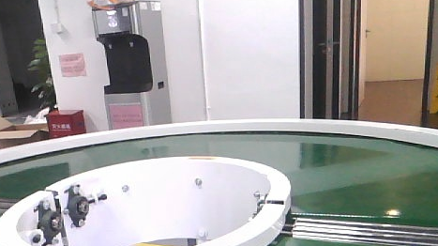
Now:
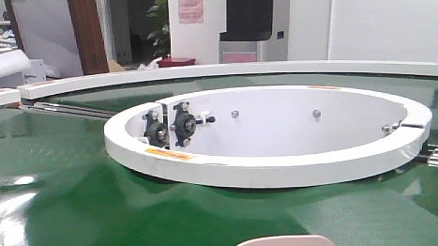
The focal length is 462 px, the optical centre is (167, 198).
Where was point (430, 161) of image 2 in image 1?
[293, 232]
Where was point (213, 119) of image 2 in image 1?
[105, 197]
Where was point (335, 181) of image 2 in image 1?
out of view
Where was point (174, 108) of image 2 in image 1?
[66, 192]
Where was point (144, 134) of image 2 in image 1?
[38, 226]
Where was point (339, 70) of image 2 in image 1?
[214, 130]
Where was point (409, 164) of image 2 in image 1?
[276, 239]
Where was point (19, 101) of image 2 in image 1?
out of view
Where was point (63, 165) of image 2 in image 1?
out of view
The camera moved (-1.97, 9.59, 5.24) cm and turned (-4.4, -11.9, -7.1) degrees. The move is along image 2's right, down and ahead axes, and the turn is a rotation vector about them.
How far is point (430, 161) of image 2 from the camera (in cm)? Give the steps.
In image 1: (293, 232)
Lens distortion: small
Without the rotation = (293, 232) rotated by (4.4, 11.9, 7.1) degrees = (399, 221)
Disparity in y = 221 - 161 = 60 px
Pixels from centre = 221 - 198 = 23 px
Depth = (focal length * move down - pixels from centre * move ahead) / disparity = (462 * 9.59 - 23 * 5.24) / 60 = (4430.58 - 120.52) / 60 = 4310.06 / 60 = 71.8 cm
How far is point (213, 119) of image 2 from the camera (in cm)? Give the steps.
In image 1: (105, 197)
Lens distortion: small
Without the rotation = (105, 197) rotated by (4.4, 11.9, 7.1) degrees = (204, 160)
Disparity in y = 160 - 119 = 41 px
Pixels from centre = 160 - 198 = -38 px
Depth = (focal length * move down - pixels from centre * move ahead) / disparity = (462 * 9.59 - (-38) * 5.24) / 41 = (4430.58 - (-199.12)) / 41 = 4629.7 / 41 = 112.9 cm
